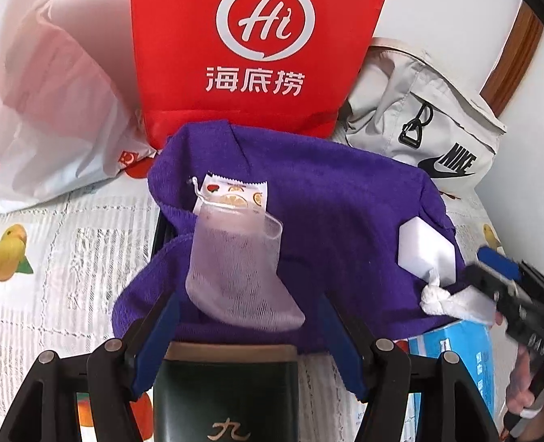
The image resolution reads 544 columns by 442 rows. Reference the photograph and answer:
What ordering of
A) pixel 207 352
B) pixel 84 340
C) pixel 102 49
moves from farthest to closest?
pixel 102 49
pixel 84 340
pixel 207 352

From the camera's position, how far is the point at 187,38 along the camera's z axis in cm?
15.9

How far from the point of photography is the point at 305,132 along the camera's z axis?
0.930 ft

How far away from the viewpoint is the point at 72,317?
0.464ft

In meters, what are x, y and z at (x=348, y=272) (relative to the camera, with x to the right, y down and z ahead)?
(0.072, 0.047, 0.222)

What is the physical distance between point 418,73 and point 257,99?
199mm

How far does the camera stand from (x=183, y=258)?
0.566 feet

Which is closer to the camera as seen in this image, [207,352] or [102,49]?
[207,352]

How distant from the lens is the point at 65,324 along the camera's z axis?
13.6 centimetres

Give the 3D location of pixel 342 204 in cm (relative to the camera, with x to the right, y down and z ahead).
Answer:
(7.8, -1.8, 26.8)

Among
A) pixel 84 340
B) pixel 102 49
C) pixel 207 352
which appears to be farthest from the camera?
pixel 102 49

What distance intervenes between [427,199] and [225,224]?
26.4 centimetres

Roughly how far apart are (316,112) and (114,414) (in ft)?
0.970

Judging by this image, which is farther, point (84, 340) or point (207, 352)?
point (84, 340)

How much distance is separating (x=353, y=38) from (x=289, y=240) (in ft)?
0.694

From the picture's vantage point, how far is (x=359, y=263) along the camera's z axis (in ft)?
0.759

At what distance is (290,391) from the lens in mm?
109

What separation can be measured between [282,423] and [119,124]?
281 millimetres

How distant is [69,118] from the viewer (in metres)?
0.137

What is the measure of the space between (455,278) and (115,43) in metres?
0.436

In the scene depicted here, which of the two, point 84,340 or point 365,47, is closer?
point 84,340

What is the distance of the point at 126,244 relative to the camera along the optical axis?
0.190 meters

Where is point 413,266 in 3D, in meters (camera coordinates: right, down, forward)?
(0.148, 0.045, 0.225)
